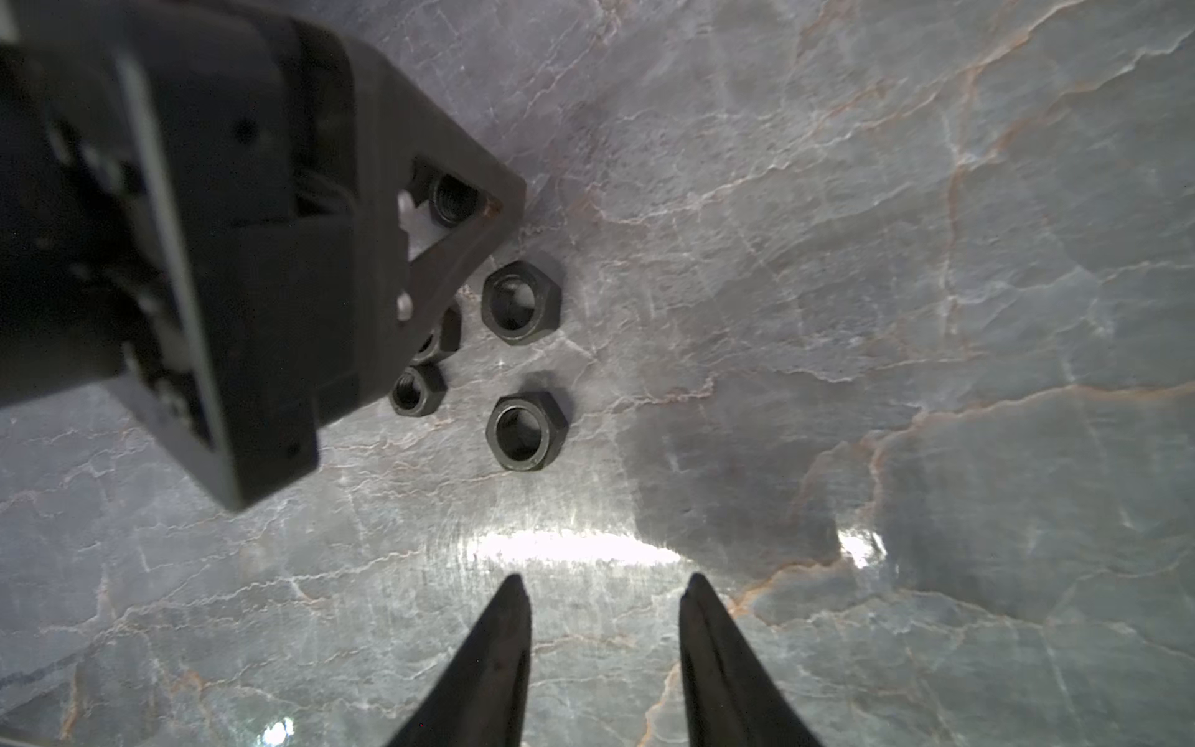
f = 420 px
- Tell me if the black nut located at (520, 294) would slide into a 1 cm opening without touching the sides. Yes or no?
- no
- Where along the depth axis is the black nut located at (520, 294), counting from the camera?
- 14.7 cm
